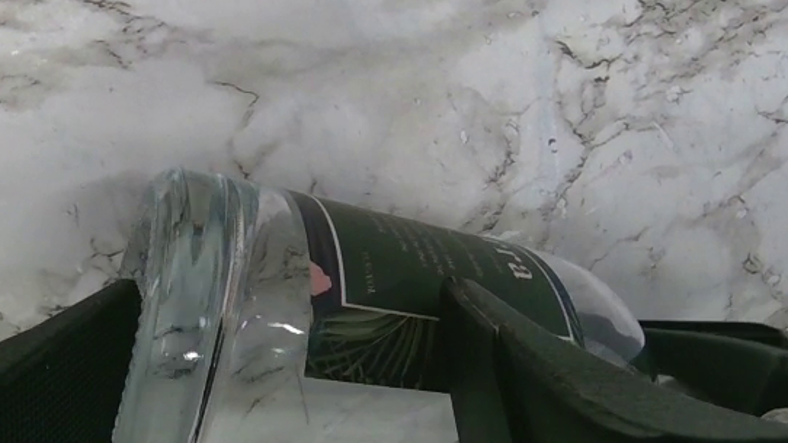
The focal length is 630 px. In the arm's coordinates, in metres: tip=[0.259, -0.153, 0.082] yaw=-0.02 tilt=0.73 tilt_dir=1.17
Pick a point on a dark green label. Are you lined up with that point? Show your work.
Dark green label: at (384, 257)
Spot straight below the gripper: (289, 293)
Error right in the image ~ 0.020 m
Error up in the image ~ 0.009 m
Image right, in the arm's axes = (cos(yaw), sin(yaw)) = (cos(-0.02), sin(-0.02)) = (1.000, -0.020)
Image up, in the arm's axes = (-sin(yaw), cos(yaw)) = (0.020, 1.000)
Move = error right * image right + error up * image up = 0.020 * (1.000, -0.020) + 0.009 * (0.020, 1.000) = (0.020, 0.009) m
Goal = tip + move = (0.259, -0.153) + (0.020, 0.009) = (0.279, -0.144) m
Length of the move = sqrt(0.020**2 + 0.009**2) = 0.022 m
Lined up (within 0.02 m)? 0.022 >= 0.02, so no
